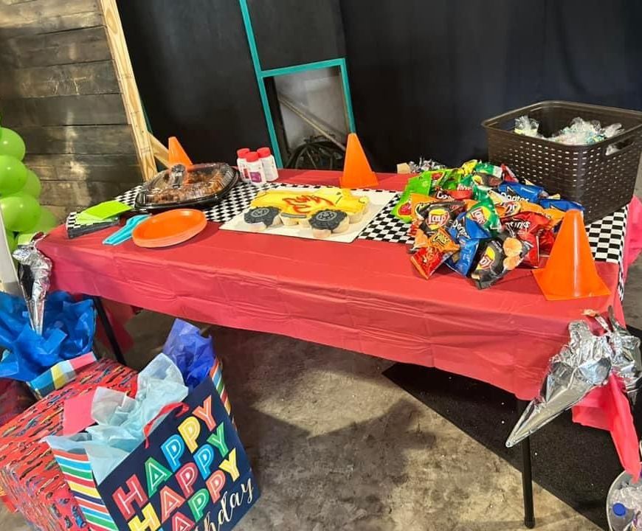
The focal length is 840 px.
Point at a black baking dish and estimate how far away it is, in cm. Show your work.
Location: (187, 187)
Endpoints: (136, 199), (237, 175)
Size in pixels = sqrt((237 - 136)^2 + (199 - 175)^2) = 104 px
Actual size ≈ 35.3 cm
Distance = focal length * actual size / size in pixels = 840 * 35.3 / 104 = 285.1 cm
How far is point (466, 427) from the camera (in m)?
2.669
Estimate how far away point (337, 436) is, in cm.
273.7
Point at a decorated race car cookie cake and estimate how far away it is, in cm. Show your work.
Location: (307, 210)
Endpoints: (245, 213), (366, 209)
Size in pixels = sqrt((366 - 245)^2 + (213 - 209)^2) = 121 px
Actual size ≈ 36.5 cm
Distance = focal length * actual size / size in pixels = 840 * 36.5 / 121 = 253.4 cm
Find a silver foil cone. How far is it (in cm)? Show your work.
Location: (567, 380)
Endpoints: (509, 446), (602, 335)
Size in pixels = sqrt((602 - 509)^2 + (446 - 335)^2) = 145 px
Actual size ≈ 32.6 cm
Distance = focal length * actual size / size in pixels = 840 * 32.6 / 145 = 188.9 cm
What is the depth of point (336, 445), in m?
2.705
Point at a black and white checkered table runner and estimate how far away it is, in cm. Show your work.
Location: (394, 227)
Endpoints: (71, 214), (620, 240)
Size in pixels = sqrt((620 - 71)^2 + (240 - 214)^2) = 550 px
Actual size ≈ 156.2 cm
Distance = focal length * actual size / size in pixels = 840 * 156.2 / 550 = 238.6 cm
